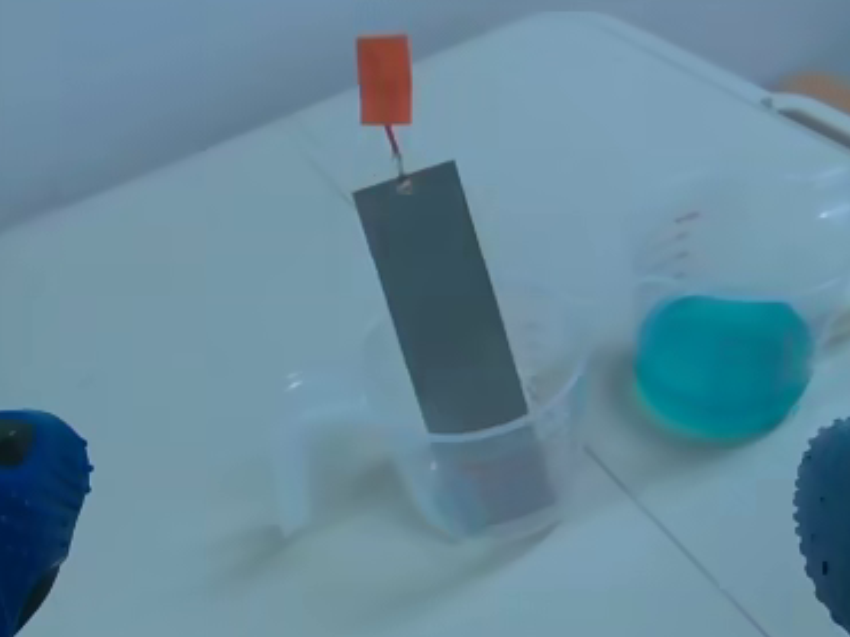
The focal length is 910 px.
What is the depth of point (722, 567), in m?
0.36
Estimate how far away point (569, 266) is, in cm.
50.1
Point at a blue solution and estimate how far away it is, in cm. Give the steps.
Position in the image: (722, 365)
Endpoints: (635, 362), (809, 375)
Size in the image = √((809 - 635)² + (375 - 362)²) = 174 px
Real size ≈ 7.3 cm
Distance = focal length · real size / size in the image = 910 · 7.3 / 174 = 38.2 cm
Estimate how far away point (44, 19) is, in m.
0.64
